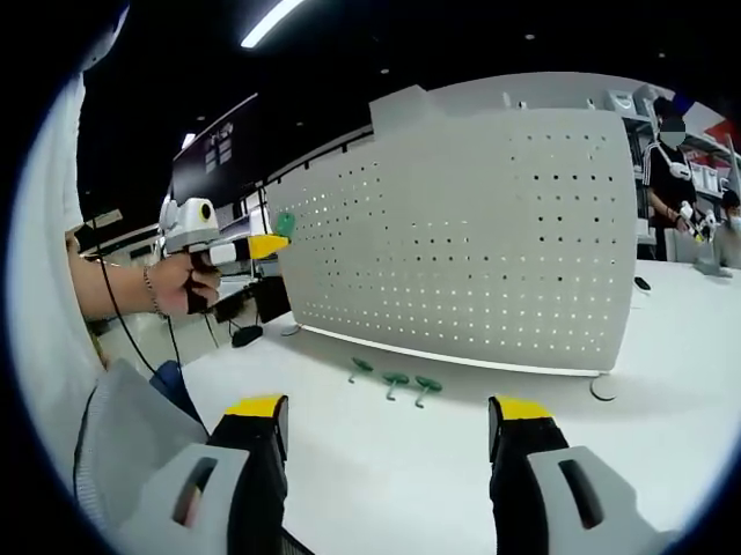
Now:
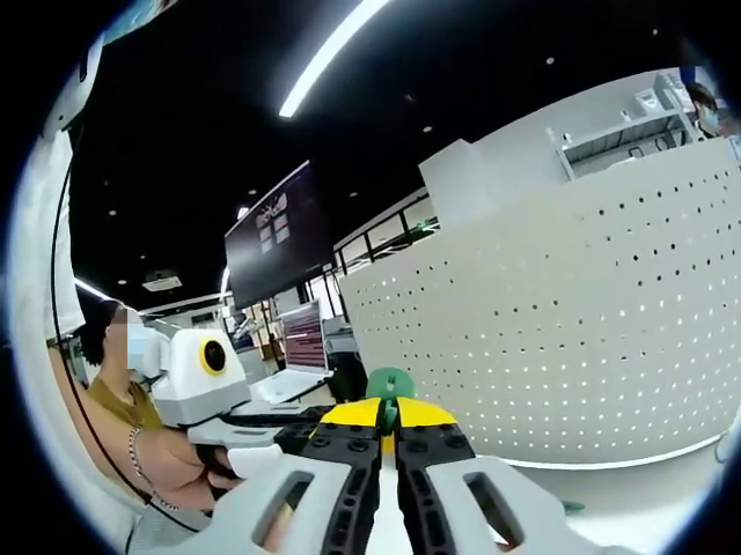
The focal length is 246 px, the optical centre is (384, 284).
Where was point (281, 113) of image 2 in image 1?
[243, 44]
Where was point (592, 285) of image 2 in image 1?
[440, 198]
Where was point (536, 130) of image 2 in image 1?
[495, 93]
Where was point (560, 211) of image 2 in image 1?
[422, 144]
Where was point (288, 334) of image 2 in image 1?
hidden
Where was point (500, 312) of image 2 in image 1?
[373, 214]
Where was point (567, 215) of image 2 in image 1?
[427, 148]
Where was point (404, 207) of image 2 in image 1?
[348, 141]
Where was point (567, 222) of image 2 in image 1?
[426, 152]
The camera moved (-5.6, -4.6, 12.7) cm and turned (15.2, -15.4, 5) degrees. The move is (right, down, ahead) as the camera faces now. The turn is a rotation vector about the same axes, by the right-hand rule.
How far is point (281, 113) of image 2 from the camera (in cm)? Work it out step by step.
In image 1: (243, 44)
Lens distortion: too large to triangulate
Estimated depth ~ 142.8 cm
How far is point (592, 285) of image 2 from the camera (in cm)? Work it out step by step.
In image 1: (440, 198)
Lens distortion: too large to triangulate
Estimated depth ~ 18.3 cm
